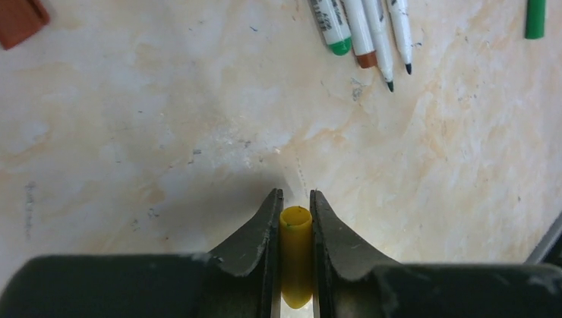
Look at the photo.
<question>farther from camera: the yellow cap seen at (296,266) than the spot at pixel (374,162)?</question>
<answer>no</answer>
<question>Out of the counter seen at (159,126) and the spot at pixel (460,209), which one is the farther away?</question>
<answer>spot at pixel (460,209)</answer>
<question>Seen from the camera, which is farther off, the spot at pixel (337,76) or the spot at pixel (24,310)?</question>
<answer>spot at pixel (337,76)</answer>
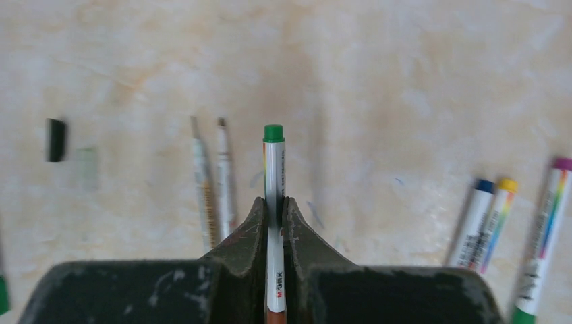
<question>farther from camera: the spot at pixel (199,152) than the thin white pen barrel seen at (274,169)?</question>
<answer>yes</answer>
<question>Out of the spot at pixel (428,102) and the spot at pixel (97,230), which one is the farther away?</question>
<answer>spot at pixel (97,230)</answer>
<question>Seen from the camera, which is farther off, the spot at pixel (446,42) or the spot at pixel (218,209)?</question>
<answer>spot at pixel (218,209)</answer>
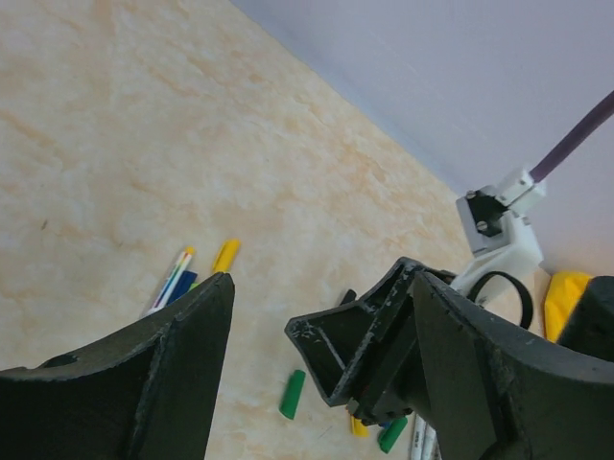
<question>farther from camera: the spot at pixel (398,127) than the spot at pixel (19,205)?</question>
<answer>yes</answer>
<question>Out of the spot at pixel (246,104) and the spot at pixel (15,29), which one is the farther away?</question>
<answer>spot at pixel (246,104)</answer>
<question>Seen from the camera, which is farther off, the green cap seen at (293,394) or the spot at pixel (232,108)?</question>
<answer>spot at pixel (232,108)</answer>
